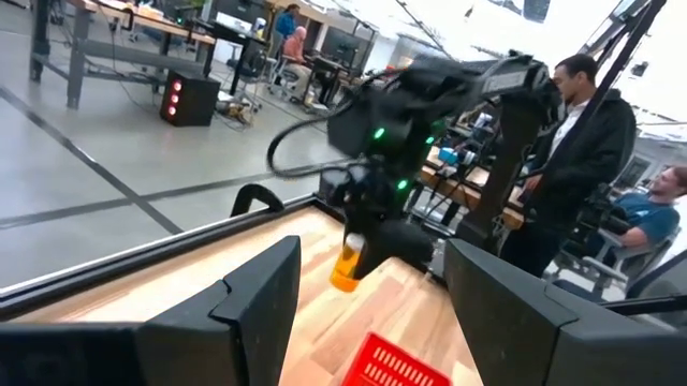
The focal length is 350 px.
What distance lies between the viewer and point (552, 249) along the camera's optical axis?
61.37 inches

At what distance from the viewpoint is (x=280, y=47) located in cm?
470.3

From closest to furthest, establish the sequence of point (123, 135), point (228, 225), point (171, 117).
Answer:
point (228, 225) → point (123, 135) → point (171, 117)

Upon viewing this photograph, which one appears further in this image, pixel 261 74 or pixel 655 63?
pixel 261 74

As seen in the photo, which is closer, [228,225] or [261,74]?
[228,225]

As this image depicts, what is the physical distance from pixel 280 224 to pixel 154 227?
154.5 cm

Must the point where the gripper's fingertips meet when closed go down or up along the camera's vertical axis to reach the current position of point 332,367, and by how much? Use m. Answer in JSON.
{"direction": "down", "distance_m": 0.196}

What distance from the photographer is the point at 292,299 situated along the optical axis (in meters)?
0.094

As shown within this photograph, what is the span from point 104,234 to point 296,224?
1507 mm

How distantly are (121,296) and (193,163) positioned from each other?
2667 millimetres

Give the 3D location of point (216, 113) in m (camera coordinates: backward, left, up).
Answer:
(-4.216, 1.572, 1.011)

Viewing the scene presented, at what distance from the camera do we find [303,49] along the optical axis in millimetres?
4798

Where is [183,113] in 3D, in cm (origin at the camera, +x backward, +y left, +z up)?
(-341.8, 160.5, 82.1)

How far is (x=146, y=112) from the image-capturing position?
347.7 cm

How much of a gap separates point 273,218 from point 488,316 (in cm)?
65.0

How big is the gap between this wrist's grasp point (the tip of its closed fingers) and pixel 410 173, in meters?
0.294

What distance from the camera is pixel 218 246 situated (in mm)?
561

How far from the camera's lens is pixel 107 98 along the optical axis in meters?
3.425

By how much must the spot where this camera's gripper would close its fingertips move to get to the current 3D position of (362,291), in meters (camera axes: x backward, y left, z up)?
(-0.496, -0.019, -0.146)

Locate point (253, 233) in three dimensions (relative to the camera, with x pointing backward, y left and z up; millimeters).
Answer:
(-638, 168, -68)

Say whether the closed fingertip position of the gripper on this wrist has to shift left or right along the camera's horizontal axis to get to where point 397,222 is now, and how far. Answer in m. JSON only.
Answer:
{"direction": "right", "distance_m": 0.045}

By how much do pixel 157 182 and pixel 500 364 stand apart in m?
2.648

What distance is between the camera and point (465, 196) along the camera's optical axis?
164.9 cm

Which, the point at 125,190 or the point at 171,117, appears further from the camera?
the point at 171,117

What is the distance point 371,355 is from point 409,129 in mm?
271

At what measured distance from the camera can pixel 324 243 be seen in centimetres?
70.3

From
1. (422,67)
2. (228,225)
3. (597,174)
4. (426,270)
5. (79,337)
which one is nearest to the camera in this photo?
(79,337)
